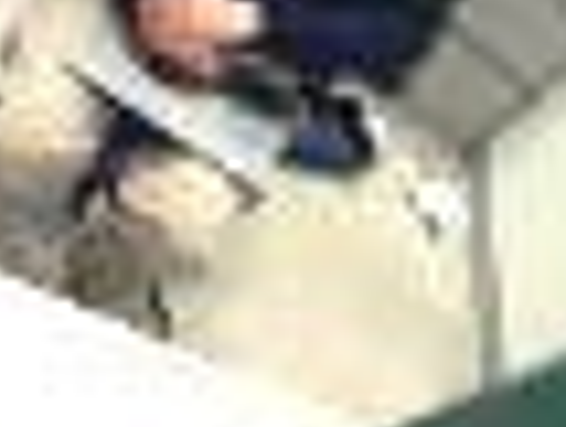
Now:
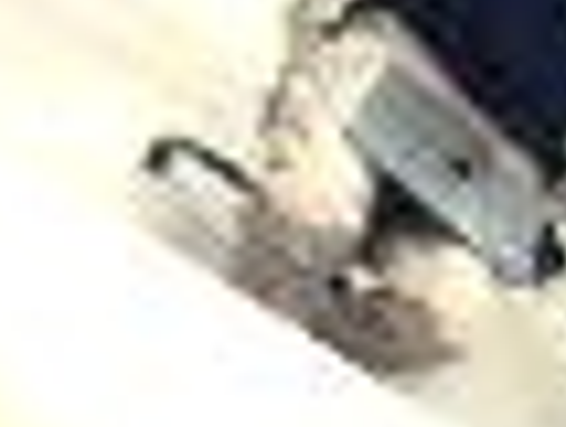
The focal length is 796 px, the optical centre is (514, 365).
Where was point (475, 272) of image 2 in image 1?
[211, 183]
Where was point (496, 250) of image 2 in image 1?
[230, 162]
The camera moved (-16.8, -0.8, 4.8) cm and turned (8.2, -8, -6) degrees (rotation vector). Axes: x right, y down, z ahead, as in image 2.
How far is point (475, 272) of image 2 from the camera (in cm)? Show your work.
In image 1: (211, 183)
Lens distortion: too large to triangulate
Depth by eye ≈ 98.1 cm
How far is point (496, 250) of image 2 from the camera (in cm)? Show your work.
In image 1: (230, 162)
Lens distortion: too large to triangulate
Depth by eye ≈ 102.8 cm
